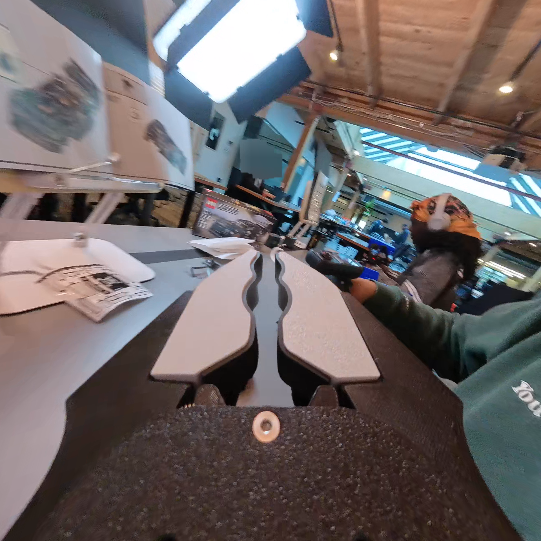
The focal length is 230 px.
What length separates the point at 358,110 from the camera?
467.6 centimetres

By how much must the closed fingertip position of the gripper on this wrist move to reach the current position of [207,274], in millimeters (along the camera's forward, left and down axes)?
(390, 147, 18)

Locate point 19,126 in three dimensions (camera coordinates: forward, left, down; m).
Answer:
(0.183, 0.202, -0.116)

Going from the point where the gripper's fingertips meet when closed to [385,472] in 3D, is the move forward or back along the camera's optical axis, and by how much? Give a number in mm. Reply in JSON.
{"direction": "back", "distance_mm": 100}

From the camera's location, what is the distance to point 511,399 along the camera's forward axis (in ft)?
0.821

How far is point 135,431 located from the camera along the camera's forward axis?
0.051m

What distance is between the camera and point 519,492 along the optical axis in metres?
0.190

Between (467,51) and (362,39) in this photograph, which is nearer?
(467,51)

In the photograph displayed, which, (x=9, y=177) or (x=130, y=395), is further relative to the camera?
(x=9, y=177)

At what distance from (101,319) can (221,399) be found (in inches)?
12.49

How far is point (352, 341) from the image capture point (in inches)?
2.89

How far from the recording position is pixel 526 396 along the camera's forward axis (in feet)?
0.794

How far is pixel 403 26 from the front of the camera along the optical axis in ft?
9.830

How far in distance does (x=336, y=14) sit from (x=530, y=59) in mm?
2469

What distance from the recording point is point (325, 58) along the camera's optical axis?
408.3 centimetres

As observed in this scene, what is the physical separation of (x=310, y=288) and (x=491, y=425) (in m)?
0.312

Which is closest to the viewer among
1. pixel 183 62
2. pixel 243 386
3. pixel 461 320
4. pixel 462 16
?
pixel 243 386

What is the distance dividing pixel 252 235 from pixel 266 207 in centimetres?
310.4

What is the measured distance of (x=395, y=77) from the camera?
154.33 inches

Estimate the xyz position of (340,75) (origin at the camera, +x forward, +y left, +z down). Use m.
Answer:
(4.412, -1.361, -3.788)

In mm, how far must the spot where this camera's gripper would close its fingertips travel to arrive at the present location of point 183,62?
590

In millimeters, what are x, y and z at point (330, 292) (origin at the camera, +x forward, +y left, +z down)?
(95, -25, 9)

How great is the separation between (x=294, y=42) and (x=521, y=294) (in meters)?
1.184

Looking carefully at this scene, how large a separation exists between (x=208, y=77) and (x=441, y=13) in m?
3.941

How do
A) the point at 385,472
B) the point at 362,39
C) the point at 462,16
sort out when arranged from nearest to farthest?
1. the point at 385,472
2. the point at 462,16
3. the point at 362,39

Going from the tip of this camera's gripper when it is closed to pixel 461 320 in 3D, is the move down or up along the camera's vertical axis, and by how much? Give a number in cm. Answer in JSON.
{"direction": "down", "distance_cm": 10.8}

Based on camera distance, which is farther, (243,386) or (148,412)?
(243,386)
